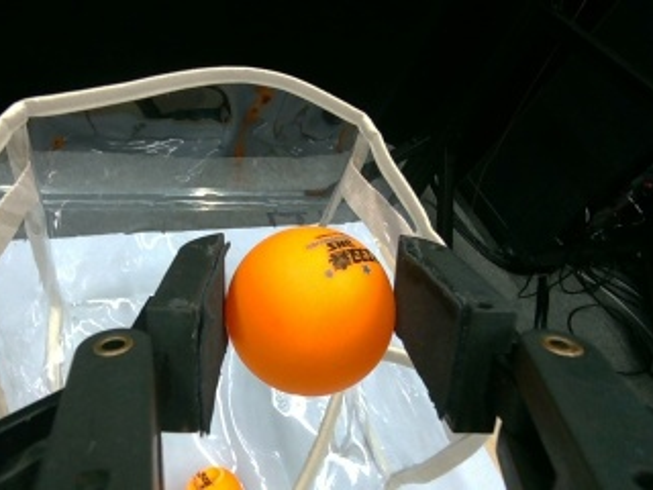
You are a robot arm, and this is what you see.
Give me the range from the camera to the orange ball. Use millimeters. No need to be exact. Tell me briefly.
Somewhere near 77 millimetres.
For the orange ball, is its width over 20 millimetres? Reply YES or NO.
YES
